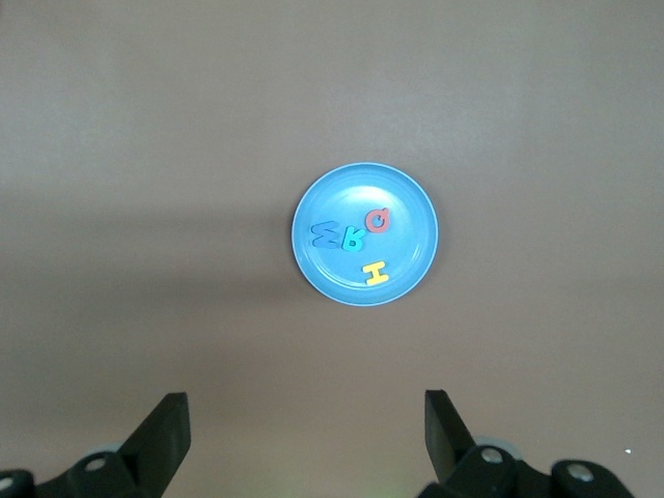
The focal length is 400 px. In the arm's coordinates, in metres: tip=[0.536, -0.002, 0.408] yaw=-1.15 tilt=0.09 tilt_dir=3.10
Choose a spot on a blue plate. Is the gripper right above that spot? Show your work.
Blue plate: pixel (400, 202)
Going straight down, the gripper lands at: (335, 236)
Gap right in the picture ~ 0.091 m
Gap up in the picture ~ 0.046 m
Picture right, in the arm's axes = (cos(yaw), sin(yaw)) = (cos(-1.15), sin(-1.15)) = (0.408, -0.913)
Picture up, in the arm's axes = (-sin(yaw), cos(yaw)) = (0.913, 0.408)
Move = gap right * picture right + gap up * picture up = 0.091 * (0.408, -0.913) + 0.046 * (0.913, 0.408) = (0.079, -0.064) m
Target = tip + move = (0.536, -0.002) + (0.079, -0.064) = (0.615, -0.066) m
Distance to move = sqrt(0.079**2 + (-0.064)**2) = 0.102 m
Lined up (within 0.02 m)? 0.102 >= 0.02, so no
